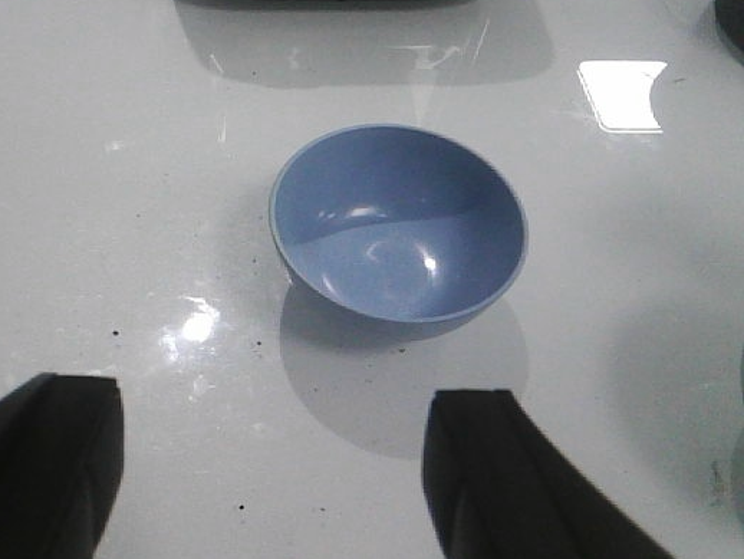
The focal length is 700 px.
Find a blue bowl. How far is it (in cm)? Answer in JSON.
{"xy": [394, 222], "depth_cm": 43.2}
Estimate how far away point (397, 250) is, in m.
0.422
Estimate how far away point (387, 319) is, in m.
0.328
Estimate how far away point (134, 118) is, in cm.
48.3
